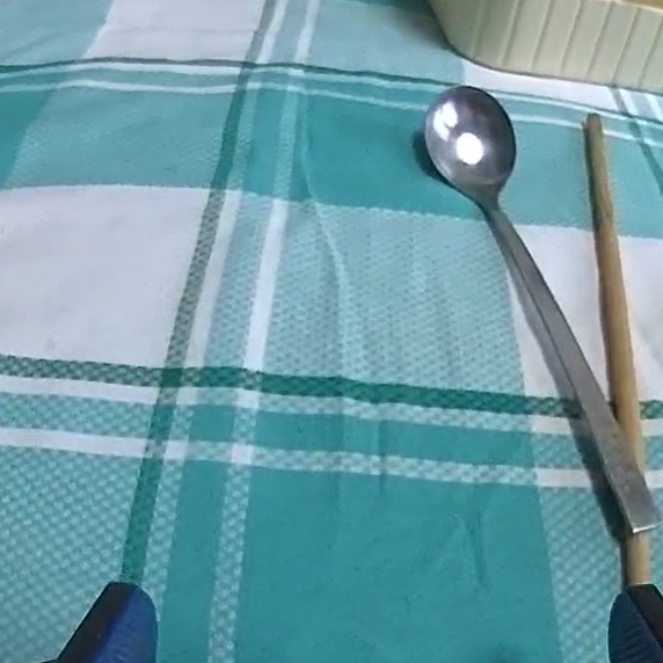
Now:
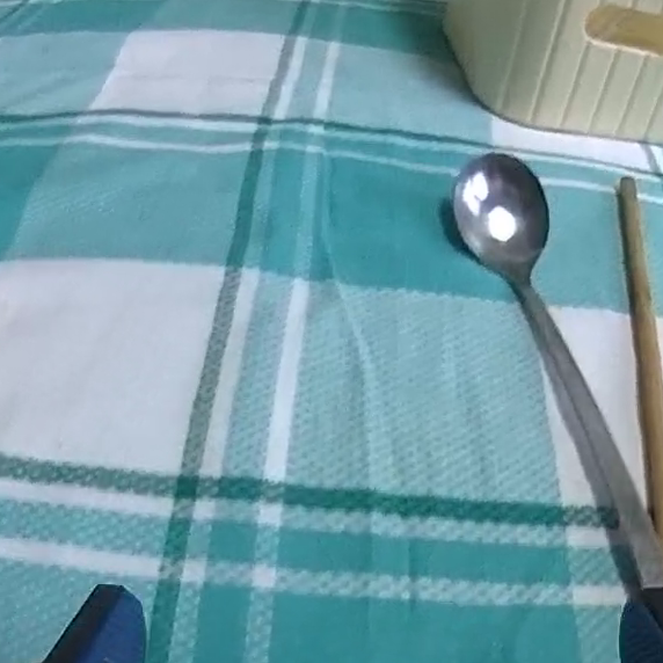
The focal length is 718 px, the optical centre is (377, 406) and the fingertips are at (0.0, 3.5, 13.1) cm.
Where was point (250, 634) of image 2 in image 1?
[228, 505]
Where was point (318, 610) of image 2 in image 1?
[292, 483]
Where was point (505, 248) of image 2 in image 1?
[474, 171]
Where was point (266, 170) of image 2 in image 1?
[248, 108]
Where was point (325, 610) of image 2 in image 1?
[299, 483]
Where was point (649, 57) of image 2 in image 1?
[614, 4]
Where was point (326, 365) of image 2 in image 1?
[302, 272]
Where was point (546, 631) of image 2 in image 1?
[511, 507]
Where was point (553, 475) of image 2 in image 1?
[517, 370]
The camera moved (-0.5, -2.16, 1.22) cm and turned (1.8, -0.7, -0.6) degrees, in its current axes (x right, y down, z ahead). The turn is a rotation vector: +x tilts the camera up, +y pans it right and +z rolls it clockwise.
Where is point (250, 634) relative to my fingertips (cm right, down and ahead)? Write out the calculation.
Same point in image 1: (228, 505)
Lens distortion: small
Without the rotation = (228, 505) rotated by (-1.8, 0.7, 0.6) degrees = (235, 526)
Disparity in y = 526 - 634 = -108 px
Pixels from centre = 526 - 406 = 120 px
Depth = (focal length * move down - pixels from centre * move ahead) / disparity = (718 * (-2.16) - 120 * 1.22) / (-108) = (-1550.88 - 146.4) / (-108) = -1697.28 / (-108) = 15.7 cm
Right of the camera: about -2.9 cm
Down from the camera: about 5.2 cm
Offset = (right, down, depth) - fingertips = (-2.9, 5.2, 15.7) - (0.0, 3.5, 13.1) = (-2.9, 1.7, 2.6) cm
Would the fingertips close on that exact spot? no
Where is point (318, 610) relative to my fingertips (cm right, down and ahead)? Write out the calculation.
Same point in image 1: (292, 483)
Lens distortion: small
Without the rotation = (292, 483) rotated by (-1.8, 0.7, 0.6) degrees = (300, 505)
Disparity in y = 505 - 610 = -105 px
Pixels from centre = 505 - 406 = 99 px
Depth = (focal length * move down - pixels from centre * move ahead) / disparity = (718 * (-2.16) - 99 * 1.22) / (-105) = (-1550.88 - 120.78) / (-105) = -1671.66 / (-105) = 15.9 cm
Right of the camera: about -1.4 cm
Down from the camera: about 4.7 cm
Offset = (right, down, depth) - fingertips = (-1.4, 4.7, 15.9) - (0.0, 3.5, 13.1) = (-1.4, 1.2, 2.8) cm
Would the fingertips close on that exact spot? no
